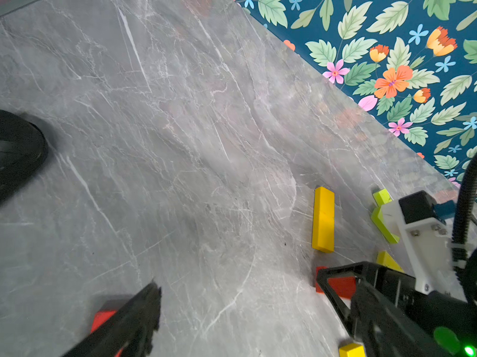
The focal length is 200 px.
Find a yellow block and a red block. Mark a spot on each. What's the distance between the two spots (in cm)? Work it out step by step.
Yellow block: at (323, 210), depth ≈ 30.1 cm
Red block: at (343, 285), depth ≈ 22.0 cm
Gap in the image plane ≈ 6.6 cm
Depth gap = 30.1 − 22.0 = 8.1 cm
Straight-line distance = √(gap in the image plane² + depth gap²) = √(6.6² + 8.1²) = 10.4 cm
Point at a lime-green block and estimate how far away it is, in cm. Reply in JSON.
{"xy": [381, 196], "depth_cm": 38.4}
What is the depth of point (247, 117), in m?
0.31
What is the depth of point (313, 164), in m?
0.35
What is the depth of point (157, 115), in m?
0.24
